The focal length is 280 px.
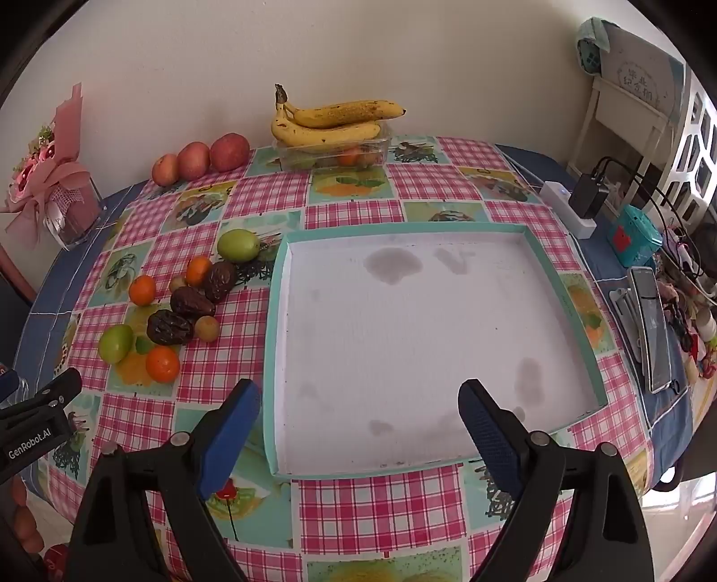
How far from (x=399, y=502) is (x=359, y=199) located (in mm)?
336

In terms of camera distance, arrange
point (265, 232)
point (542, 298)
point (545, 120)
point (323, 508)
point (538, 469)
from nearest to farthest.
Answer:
1. point (538, 469)
2. point (323, 508)
3. point (542, 298)
4. point (265, 232)
5. point (545, 120)

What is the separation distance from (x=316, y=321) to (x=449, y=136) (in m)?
0.501

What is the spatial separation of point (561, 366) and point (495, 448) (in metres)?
0.218

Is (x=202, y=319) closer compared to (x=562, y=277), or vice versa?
(x=202, y=319)

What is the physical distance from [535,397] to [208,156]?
617mm

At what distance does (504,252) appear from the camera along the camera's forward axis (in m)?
0.295

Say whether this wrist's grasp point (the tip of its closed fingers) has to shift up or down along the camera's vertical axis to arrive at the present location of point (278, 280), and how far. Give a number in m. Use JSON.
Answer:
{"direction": "up", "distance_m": 0.062}

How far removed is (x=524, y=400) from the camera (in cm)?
20.0

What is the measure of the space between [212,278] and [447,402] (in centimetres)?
25.0

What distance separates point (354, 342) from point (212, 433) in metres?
0.173

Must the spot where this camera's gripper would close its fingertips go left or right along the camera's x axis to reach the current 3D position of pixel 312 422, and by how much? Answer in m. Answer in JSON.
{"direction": "left", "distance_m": 0.036}

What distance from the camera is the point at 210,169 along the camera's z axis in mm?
442

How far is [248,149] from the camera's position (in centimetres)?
42.3

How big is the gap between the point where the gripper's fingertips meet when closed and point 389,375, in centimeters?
9.7

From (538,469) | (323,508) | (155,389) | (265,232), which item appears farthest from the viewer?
(265,232)

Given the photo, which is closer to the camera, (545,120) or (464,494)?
(464,494)

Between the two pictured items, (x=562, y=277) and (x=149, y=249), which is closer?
(x=562, y=277)

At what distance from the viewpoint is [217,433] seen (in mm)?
71

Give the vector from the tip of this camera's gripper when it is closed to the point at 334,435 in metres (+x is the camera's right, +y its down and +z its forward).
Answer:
(-0.018, 0.062, 0.066)

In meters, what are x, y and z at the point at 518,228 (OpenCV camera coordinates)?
(0.196, -0.097, 0.283)

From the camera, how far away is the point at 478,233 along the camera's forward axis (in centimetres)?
29.1

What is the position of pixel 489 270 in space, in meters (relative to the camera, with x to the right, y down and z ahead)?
(0.147, -0.041, 0.279)

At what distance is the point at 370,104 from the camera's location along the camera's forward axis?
0.345 metres

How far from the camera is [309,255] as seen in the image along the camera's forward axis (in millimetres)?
296

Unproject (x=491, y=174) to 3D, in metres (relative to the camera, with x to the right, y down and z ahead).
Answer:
(0.235, -0.233, 0.400)

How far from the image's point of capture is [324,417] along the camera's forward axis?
0.667 ft
